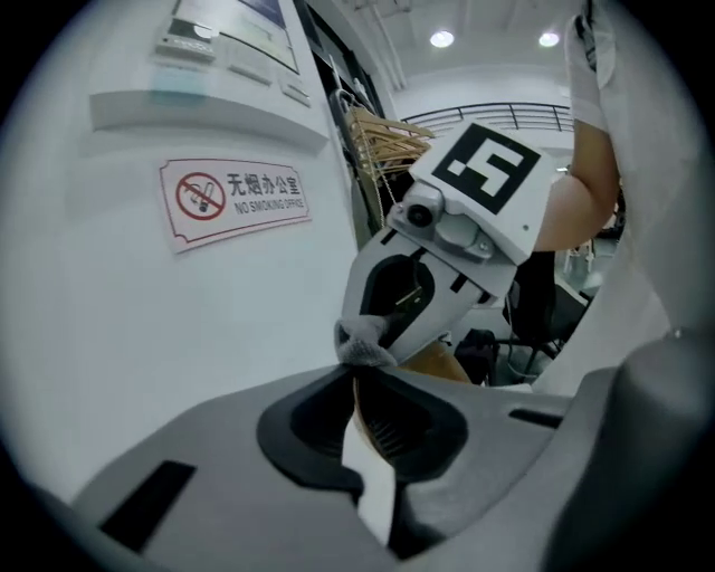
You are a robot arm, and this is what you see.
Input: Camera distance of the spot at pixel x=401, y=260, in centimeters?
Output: Around 12.5 cm.
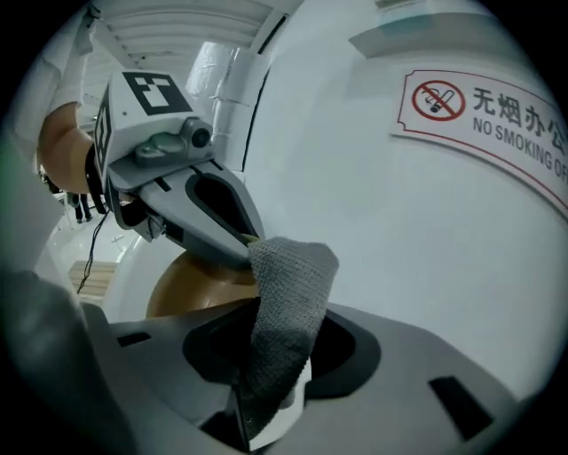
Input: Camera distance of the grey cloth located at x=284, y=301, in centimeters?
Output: Around 6.7 cm.
